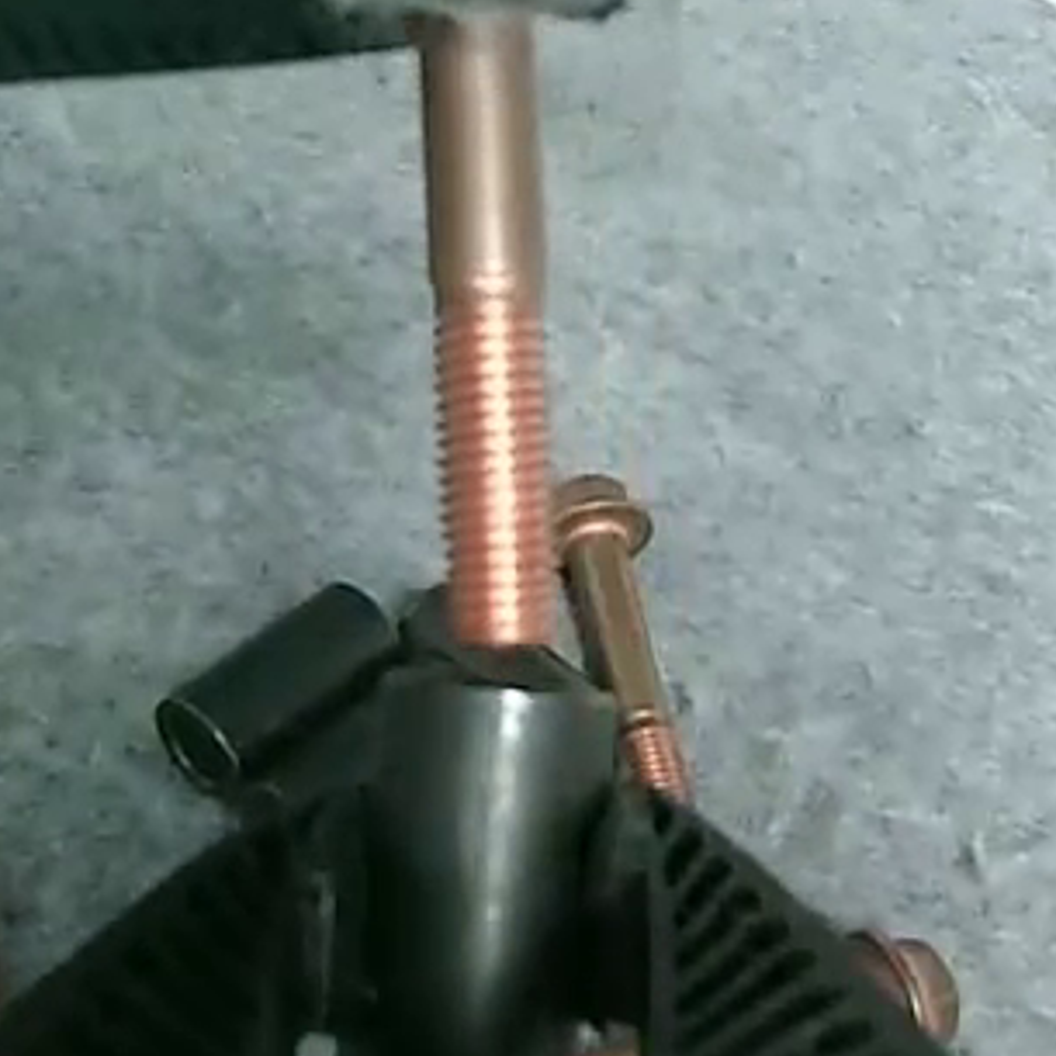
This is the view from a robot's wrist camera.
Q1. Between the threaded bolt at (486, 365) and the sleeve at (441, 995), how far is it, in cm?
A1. 4.8 centimeters

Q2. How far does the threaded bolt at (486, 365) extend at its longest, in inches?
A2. 1.9 inches.

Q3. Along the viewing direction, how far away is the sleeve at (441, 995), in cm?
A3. Its depth is about 11.7 centimeters.

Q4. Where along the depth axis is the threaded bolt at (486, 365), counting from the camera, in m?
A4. Roughly 0.121 meters.

